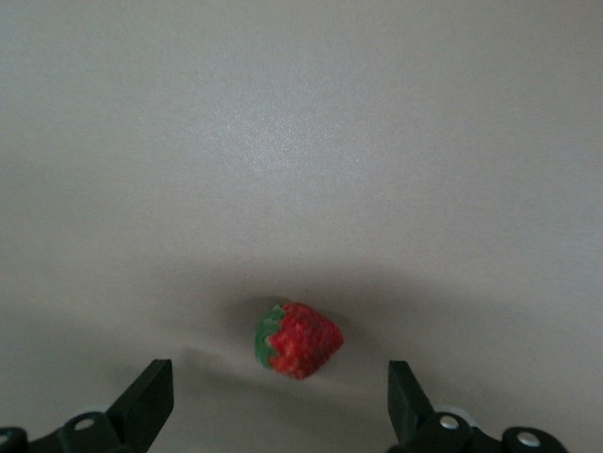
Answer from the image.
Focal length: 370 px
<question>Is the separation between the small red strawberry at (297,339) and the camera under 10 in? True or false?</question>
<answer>True</answer>
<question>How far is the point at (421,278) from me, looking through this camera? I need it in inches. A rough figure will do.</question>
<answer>7</answer>
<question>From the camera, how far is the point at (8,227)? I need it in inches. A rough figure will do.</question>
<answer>7</answer>
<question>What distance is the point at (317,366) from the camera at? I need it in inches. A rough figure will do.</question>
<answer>6</answer>
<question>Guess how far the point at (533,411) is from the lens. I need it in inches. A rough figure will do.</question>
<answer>7</answer>
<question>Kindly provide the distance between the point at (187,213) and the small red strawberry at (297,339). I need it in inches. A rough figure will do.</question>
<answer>3</answer>
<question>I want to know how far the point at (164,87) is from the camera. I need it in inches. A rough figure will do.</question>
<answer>7</answer>
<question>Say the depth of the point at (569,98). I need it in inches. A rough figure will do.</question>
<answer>6</answer>
